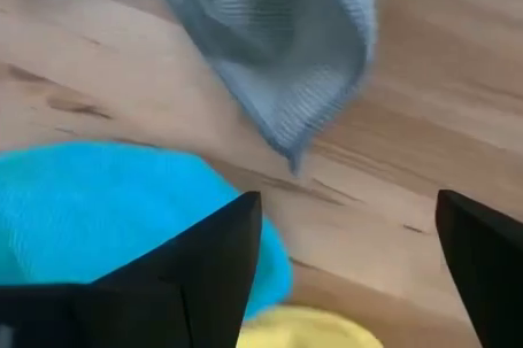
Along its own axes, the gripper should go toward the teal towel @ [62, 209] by 12.5cm to the left and 3.0cm down.
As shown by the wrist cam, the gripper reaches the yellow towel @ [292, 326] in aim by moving down.
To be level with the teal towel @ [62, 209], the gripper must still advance 4.8cm.
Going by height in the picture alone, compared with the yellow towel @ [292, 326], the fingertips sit higher.
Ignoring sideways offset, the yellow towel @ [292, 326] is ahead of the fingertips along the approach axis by 3.7cm.
